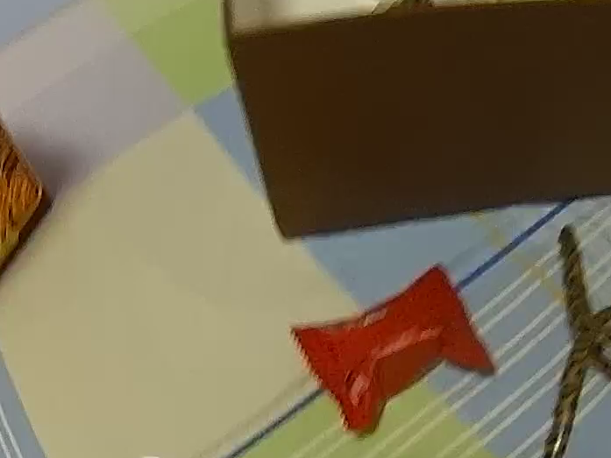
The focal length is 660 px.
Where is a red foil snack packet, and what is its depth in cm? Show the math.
Position in the image: (369, 357)
Edges: (322, 384), (467, 315)
Apparent span = sqrt((467 - 322)^2 + (384 - 315)^2) = 161 px
Physical span ≈ 6.2 cm
Depth = focal length * physical span / apparent span = 660 * 6.2 / 161 = 25.4 cm
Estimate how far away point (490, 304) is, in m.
0.271
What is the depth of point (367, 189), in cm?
26.6
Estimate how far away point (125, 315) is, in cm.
27.7
